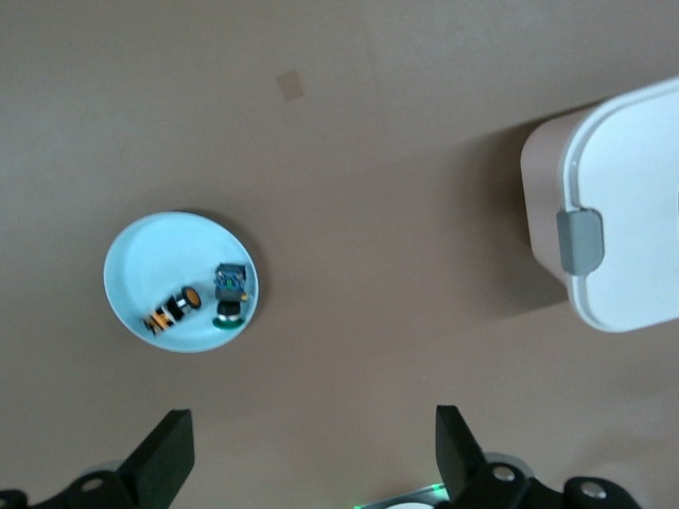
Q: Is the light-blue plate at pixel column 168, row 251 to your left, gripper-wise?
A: Yes
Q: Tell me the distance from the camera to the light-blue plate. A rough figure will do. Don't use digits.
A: Twenty inches
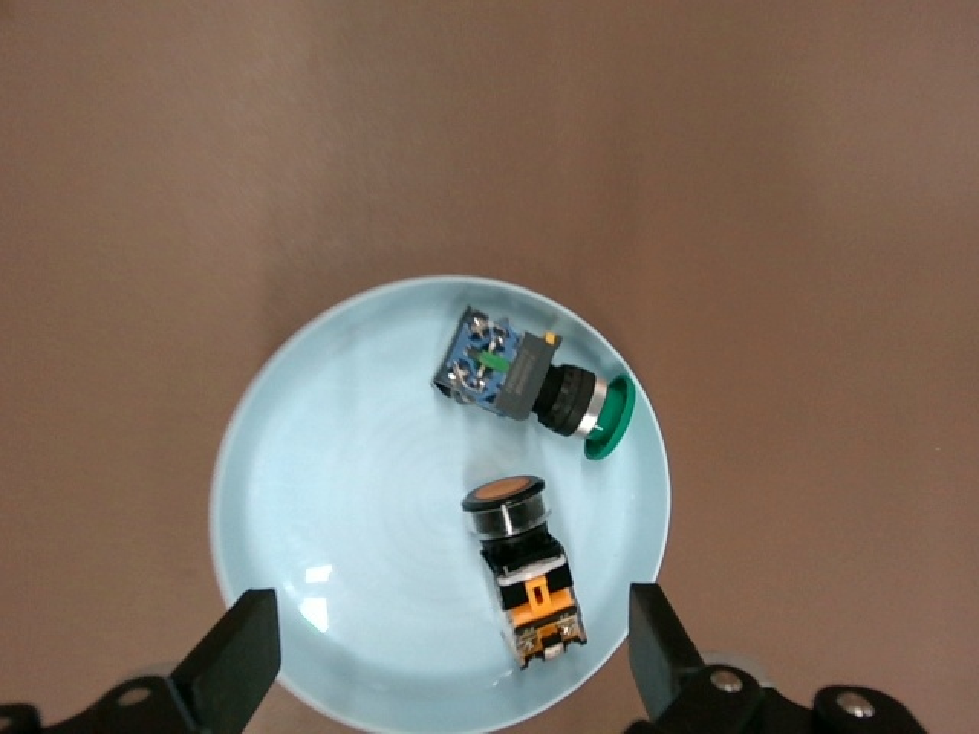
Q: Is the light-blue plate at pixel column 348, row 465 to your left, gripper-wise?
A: Yes
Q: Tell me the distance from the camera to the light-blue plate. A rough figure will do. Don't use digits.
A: Ten inches
